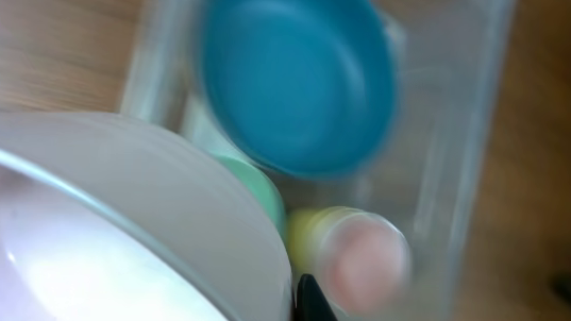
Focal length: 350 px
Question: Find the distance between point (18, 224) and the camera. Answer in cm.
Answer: 11.0 cm

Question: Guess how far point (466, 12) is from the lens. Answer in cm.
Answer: 33.9 cm

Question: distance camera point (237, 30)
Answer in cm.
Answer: 32.1 cm

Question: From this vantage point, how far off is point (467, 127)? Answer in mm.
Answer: 468 mm

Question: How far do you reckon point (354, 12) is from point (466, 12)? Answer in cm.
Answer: 11.1 cm

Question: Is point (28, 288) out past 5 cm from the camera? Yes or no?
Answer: Yes

